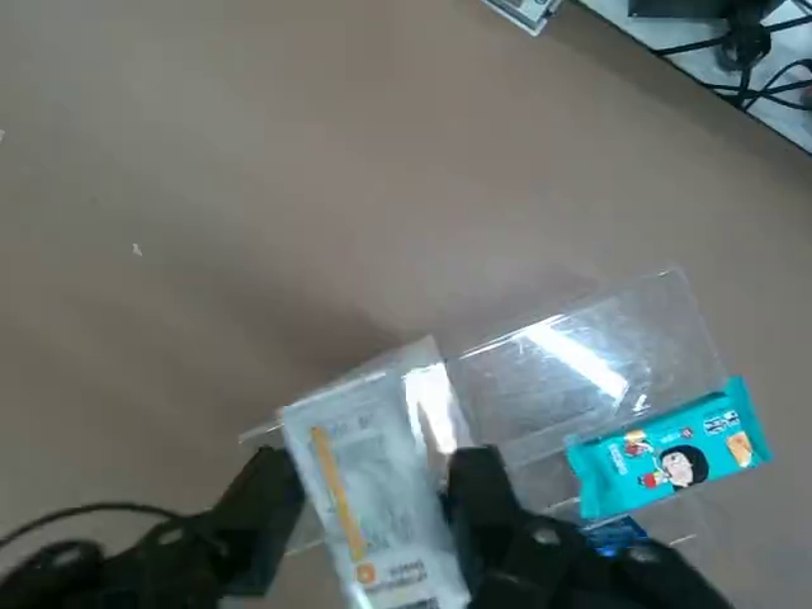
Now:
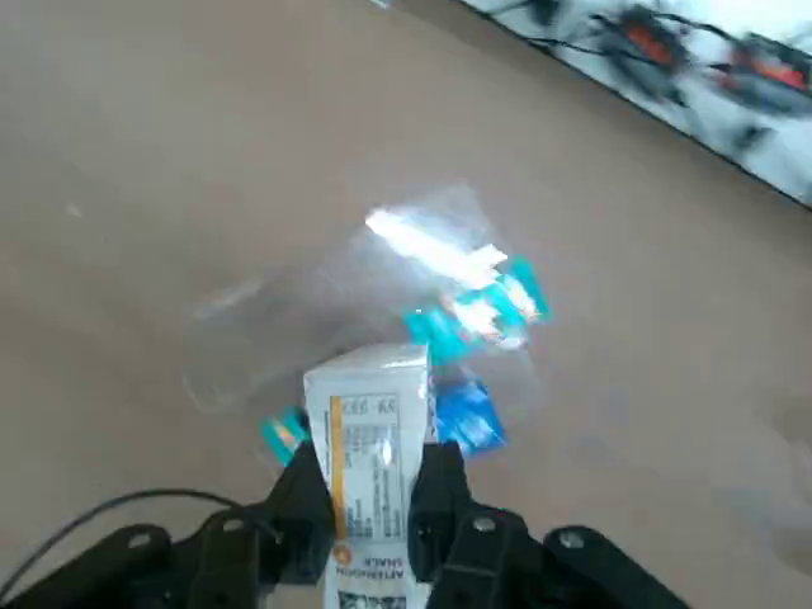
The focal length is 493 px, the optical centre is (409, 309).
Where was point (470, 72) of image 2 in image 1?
[635, 122]
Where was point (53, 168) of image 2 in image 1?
[118, 196]
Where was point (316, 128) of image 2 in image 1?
[439, 174]
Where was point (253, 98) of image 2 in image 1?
[365, 131]
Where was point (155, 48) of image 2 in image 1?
[255, 65]
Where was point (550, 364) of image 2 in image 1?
[709, 496]
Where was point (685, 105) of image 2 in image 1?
out of view
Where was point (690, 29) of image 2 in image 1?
out of view
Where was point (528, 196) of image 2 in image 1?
[697, 279]
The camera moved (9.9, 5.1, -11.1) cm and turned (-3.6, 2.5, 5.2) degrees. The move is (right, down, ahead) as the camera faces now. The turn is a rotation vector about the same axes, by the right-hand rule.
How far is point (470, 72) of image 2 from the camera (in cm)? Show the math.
Same point in image 1: (635, 122)
Lens distortion: small
Corrected for the turn = (635, 122) rotated by (3.6, -2.5, -5.2) degrees = (596, 70)
Disparity in x = 596 - 470 = 126 px
Pixels from centre = 596 - 409 = 187 px
Depth = (focal length * move right - pixels from centre * move ahead) / disparity = (493 * 9.9 - 187 * (-11.1)) / 126 = (4880.7 - (-2075.7)) / 126 = 6956.4 / 126 = 55.2 cm
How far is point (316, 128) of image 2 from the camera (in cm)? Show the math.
Same point in image 1: (439, 174)
Lens distortion: small
Corrected for the turn = (439, 174) rotated by (3.6, -2.5, -5.2) degrees = (404, 139)
Disparity in x = 404 - 316 = 88 px
Pixels from centre = 404 - 409 = -5 px
Depth = (focal length * move right - pixels from centre * move ahead) / disparity = (493 * 9.9 - (-5) * (-11.1)) / 88 = (4880.7 - 55.5) / 88 = 4825.2 / 88 = 54.8 cm
